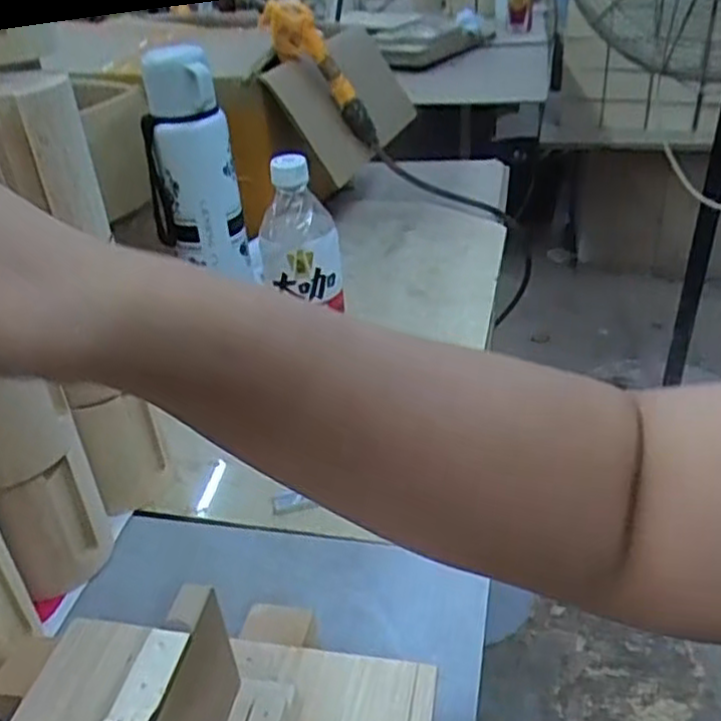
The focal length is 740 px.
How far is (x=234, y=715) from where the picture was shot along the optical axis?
0.360 metres

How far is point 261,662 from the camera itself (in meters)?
0.389

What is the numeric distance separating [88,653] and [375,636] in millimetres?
163

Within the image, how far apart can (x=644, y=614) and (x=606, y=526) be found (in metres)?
0.040

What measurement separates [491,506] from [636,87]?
1.892 metres

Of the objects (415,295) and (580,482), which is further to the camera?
(415,295)

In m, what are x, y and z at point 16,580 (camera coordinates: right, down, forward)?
(-0.201, 0.129, 0.430)

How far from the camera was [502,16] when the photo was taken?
1.726m

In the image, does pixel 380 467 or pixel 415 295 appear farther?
pixel 415 295

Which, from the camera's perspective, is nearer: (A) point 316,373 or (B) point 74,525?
(A) point 316,373

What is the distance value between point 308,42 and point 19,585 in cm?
62.1

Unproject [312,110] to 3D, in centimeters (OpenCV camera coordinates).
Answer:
(-5.6, -29.3, 86.1)

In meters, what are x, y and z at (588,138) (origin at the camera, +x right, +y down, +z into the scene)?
(0.610, -0.594, 1.971)

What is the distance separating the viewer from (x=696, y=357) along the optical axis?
1.811 metres

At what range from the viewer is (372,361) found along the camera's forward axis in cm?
21.7

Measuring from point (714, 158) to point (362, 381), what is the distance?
1.826 m

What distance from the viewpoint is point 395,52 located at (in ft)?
5.941

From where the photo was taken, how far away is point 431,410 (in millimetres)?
222

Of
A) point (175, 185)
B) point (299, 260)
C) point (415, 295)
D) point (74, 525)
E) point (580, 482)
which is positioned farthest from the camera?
point (415, 295)

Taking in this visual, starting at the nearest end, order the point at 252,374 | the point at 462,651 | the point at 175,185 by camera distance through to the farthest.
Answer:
the point at 252,374 < the point at 462,651 < the point at 175,185

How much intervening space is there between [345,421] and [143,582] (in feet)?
1.078

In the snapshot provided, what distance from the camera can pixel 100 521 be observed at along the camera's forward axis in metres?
0.507

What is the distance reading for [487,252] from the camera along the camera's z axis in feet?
2.718
